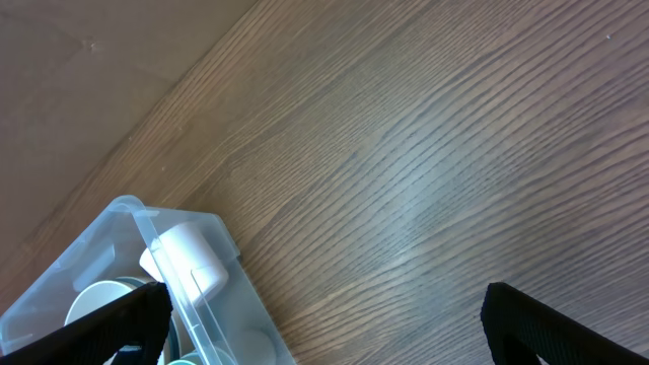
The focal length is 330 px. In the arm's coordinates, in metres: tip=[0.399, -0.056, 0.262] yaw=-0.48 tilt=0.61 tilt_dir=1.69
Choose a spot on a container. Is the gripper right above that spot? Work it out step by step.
Container: at (99, 258)
Spot straight below the gripper: (417, 230)
Gap right in the picture ≈ -0.351 m
Gap up in the picture ≈ -0.040 m
Picture right, in the arm's axes = (cos(yaw), sin(yaw)) = (cos(-0.48), sin(-0.48)) = (0.887, -0.462)
Picture up, in the arm's axes = (-sin(yaw), cos(yaw)) = (0.462, 0.887)
Move = gap right × picture right + gap up × picture up = -0.351 × (0.887, -0.462) + (-0.040) × (0.462, 0.887) = (-0.330, 0.127) m
Goal = tip + move = (0.399, -0.056) + (-0.330, 0.127) = (0.069, 0.071) m
Length of the move = √((-0.330)² + 0.127²) = 0.354 m
Lined up (within 0.02 m)? 0.354 ≥ 0.02, so no
